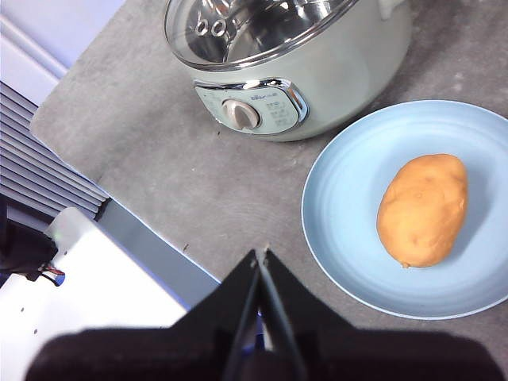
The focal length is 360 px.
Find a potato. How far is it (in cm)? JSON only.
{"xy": [424, 204], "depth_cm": 26.5}
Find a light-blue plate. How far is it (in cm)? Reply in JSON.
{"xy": [352, 174], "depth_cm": 36.1}
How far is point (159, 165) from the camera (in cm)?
49.8
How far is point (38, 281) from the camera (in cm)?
49.9
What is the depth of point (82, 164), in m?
0.58
